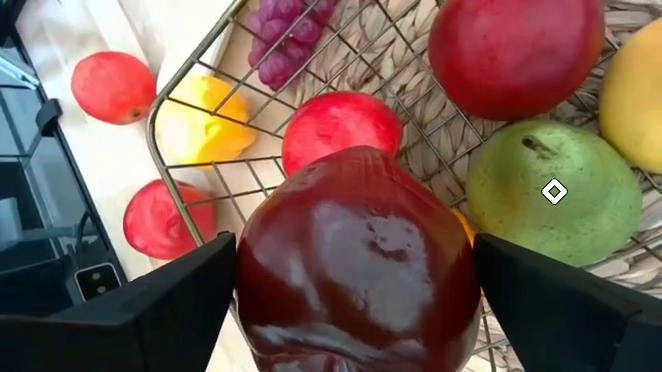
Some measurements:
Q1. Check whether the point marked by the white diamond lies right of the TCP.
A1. yes

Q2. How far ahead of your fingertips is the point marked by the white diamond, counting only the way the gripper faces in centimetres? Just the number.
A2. 3

